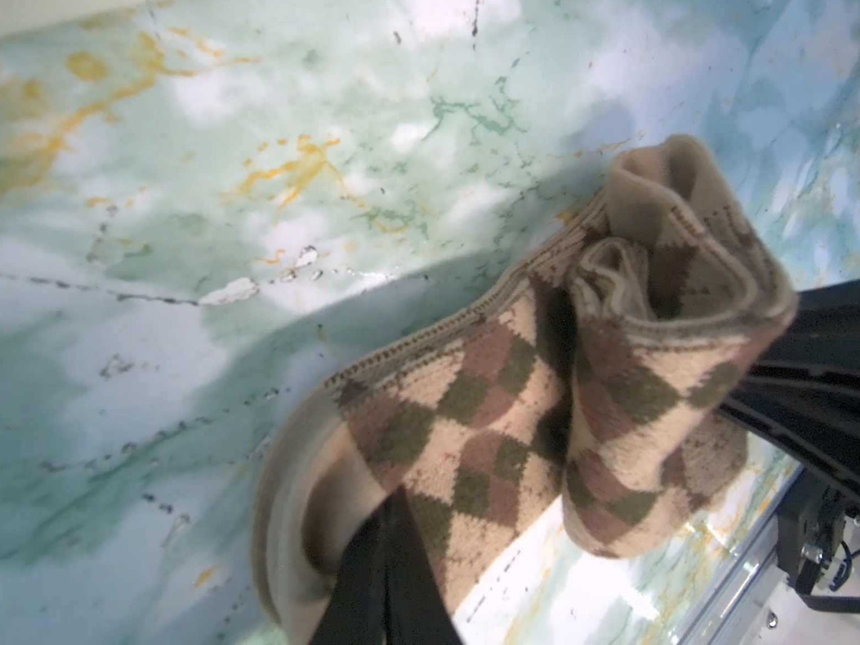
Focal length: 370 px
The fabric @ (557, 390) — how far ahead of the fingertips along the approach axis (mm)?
roughly 20 mm

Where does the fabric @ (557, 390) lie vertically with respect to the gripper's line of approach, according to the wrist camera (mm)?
16 mm up

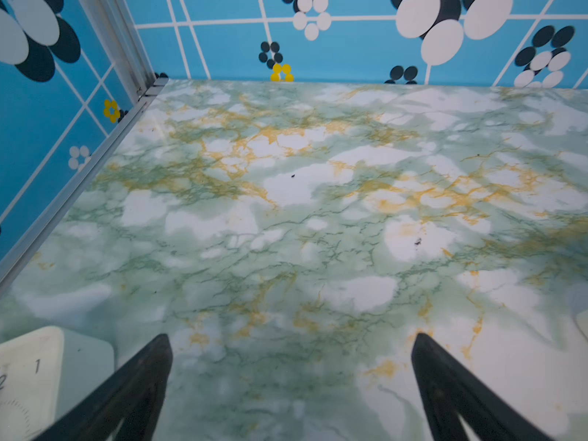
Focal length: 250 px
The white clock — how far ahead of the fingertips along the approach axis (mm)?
roughly 16 mm

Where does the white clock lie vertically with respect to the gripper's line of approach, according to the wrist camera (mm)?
34 mm down

